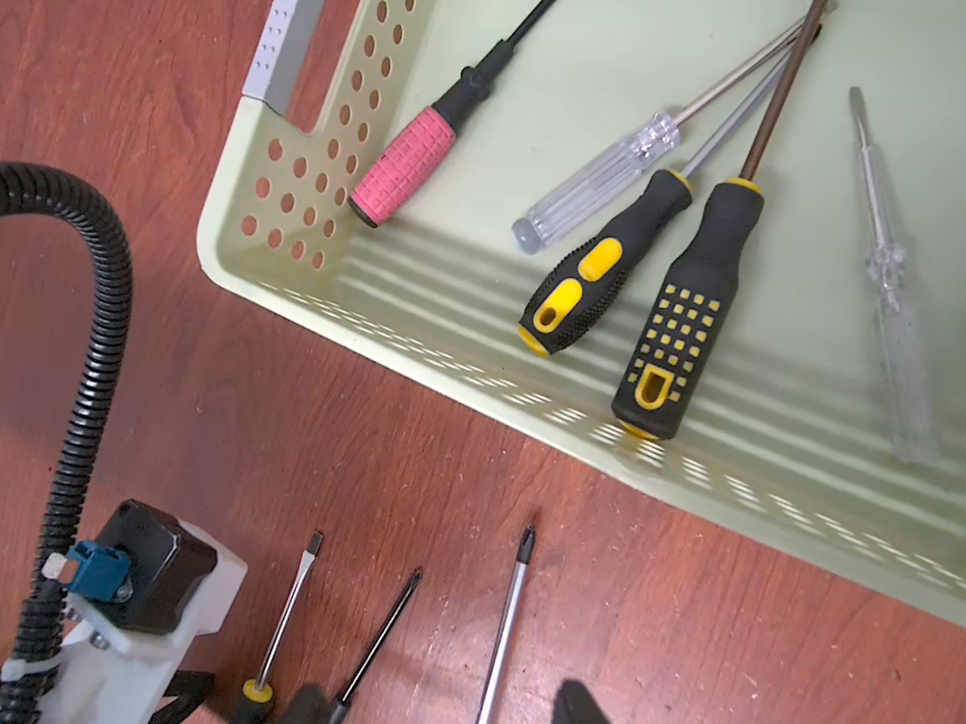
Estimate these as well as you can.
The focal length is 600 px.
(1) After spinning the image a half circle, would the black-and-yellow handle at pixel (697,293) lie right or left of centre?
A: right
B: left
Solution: B
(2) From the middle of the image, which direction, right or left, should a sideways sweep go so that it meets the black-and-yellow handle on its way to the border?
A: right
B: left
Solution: A
